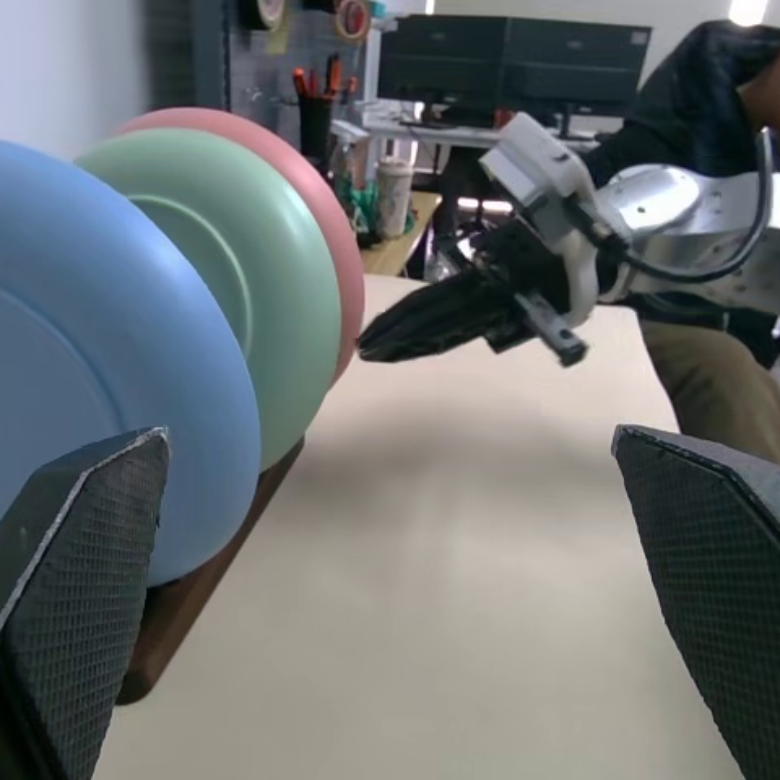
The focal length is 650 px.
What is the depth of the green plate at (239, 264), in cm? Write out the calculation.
True size ≈ 14.9 cm
Opposite edges: (158, 130), (322, 399)
Apparent size = √((322 - 158)² + (399 - 130)²) = 315 px
Distance from the camera = focal length · true size / apparent size = 650 · 14.9 / 315 = 30.7 cm
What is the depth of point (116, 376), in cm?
20.0
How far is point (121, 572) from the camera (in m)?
0.081
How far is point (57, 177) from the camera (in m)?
0.192
